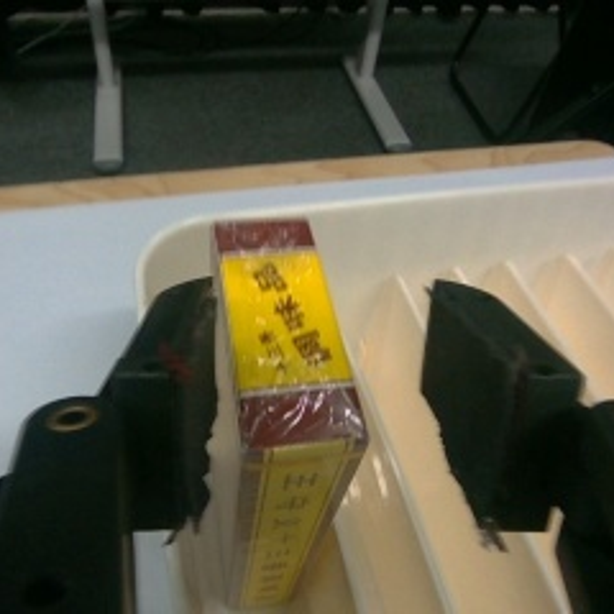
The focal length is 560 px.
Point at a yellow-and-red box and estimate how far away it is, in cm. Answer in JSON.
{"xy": [287, 395], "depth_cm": 10.2}
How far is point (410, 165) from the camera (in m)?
0.389
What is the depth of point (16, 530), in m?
0.052
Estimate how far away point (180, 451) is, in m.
0.075
